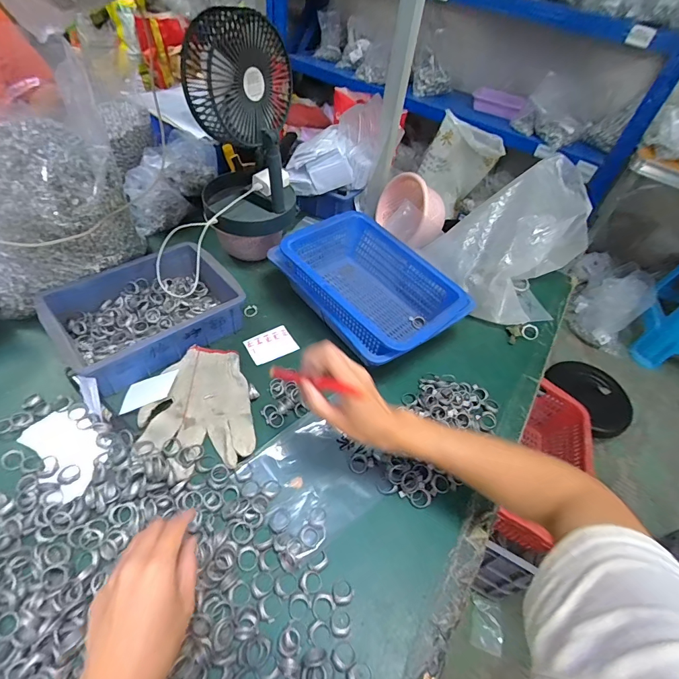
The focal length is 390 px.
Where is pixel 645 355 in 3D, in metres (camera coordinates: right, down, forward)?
(1.438, 0.074, 1.811)

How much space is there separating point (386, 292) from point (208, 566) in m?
0.490

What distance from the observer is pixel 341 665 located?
36.2 centimetres

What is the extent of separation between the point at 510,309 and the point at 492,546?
1.846ft

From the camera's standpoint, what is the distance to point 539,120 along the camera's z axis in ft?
6.855

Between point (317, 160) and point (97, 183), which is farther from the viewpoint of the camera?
point (317, 160)

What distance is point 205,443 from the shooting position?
1.619 ft

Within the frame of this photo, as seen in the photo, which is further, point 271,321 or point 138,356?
point 271,321

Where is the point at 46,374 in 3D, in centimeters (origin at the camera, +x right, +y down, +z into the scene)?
(-41.1, 4.9, 54.2)

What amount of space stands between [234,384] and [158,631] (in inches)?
12.50

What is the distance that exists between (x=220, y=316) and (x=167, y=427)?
18.2 centimetres

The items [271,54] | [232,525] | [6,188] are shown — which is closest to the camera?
[232,525]

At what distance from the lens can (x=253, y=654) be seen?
35.8cm

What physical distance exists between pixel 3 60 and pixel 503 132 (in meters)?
2.334

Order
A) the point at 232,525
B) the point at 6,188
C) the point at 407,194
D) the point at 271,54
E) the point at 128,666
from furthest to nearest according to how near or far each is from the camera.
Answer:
1. the point at 407,194
2. the point at 271,54
3. the point at 6,188
4. the point at 232,525
5. the point at 128,666

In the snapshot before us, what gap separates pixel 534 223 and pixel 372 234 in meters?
0.288

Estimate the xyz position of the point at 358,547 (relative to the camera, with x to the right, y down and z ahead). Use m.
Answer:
(0.022, 0.234, 0.433)

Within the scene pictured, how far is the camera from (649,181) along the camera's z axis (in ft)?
6.049

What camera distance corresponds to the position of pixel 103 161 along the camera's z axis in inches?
22.07

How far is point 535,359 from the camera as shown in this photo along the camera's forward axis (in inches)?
26.04

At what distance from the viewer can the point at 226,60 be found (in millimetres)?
512

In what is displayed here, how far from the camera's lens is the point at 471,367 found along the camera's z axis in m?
0.645
